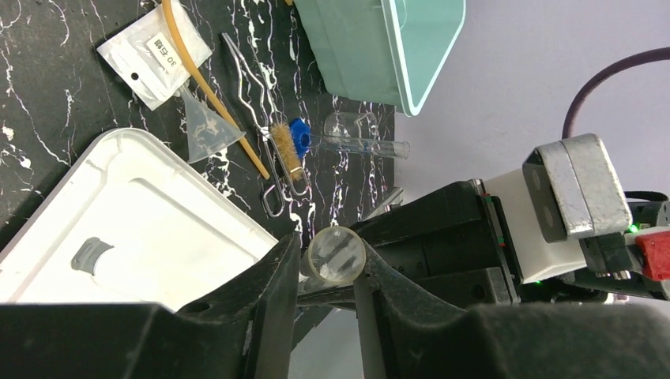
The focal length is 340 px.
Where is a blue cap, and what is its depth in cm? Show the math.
Position in the image: (299, 128)
Edges: (296, 118), (306, 151)
Span in pixels = √((306 − 296)² + (151 − 118)²) = 34 px
True span ≈ 4.9 cm
Distance from the camera = focal length × true span / span in pixels = 340 × 4.9 / 34 = 49.0 cm
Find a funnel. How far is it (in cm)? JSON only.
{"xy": [212, 134], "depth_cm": 35.0}
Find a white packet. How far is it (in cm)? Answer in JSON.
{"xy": [138, 51], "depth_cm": 27.7}
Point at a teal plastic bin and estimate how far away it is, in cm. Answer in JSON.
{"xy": [382, 41], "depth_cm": 39.4}
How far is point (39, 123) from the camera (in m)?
0.241
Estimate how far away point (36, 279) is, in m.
0.250
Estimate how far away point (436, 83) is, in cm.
73.4
